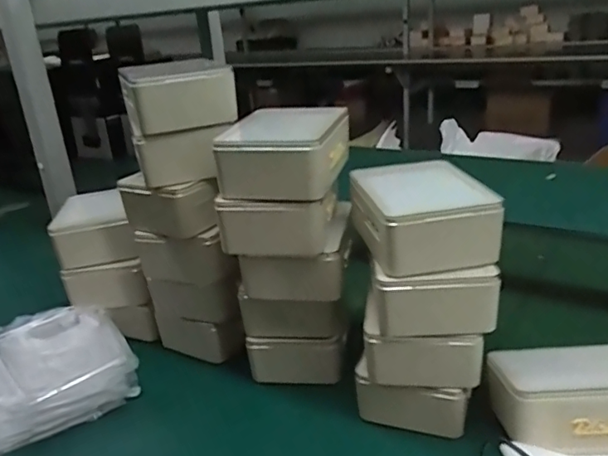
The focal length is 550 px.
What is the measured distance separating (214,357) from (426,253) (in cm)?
31.9

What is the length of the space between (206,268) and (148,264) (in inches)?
3.88

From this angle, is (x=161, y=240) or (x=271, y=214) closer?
(x=271, y=214)

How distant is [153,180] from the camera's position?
571 mm

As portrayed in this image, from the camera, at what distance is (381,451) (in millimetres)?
526

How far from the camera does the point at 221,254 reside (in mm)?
590

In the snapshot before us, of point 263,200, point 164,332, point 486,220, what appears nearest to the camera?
point 486,220

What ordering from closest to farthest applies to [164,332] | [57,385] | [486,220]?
[486,220] → [57,385] → [164,332]

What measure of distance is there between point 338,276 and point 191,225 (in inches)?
6.41

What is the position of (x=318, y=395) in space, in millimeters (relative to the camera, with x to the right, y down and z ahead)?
(16, 182, 594)

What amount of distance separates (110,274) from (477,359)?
44.5cm

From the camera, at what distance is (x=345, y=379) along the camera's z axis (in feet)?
1.941

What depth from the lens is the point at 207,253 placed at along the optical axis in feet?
1.944

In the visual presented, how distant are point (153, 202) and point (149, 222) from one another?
0.112 ft

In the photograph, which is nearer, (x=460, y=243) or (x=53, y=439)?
(x=460, y=243)

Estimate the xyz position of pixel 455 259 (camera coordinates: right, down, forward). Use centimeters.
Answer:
(12.5, 2.6, 45.4)

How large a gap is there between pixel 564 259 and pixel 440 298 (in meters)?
0.512

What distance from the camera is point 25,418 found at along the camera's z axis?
0.550 m

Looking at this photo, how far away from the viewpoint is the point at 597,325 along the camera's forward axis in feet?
2.080

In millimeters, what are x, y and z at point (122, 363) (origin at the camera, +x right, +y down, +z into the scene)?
(-195, 146, 591)

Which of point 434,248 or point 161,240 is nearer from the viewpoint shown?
point 434,248

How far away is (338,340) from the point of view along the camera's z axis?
0.578 meters

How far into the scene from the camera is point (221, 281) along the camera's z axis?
0.610 meters
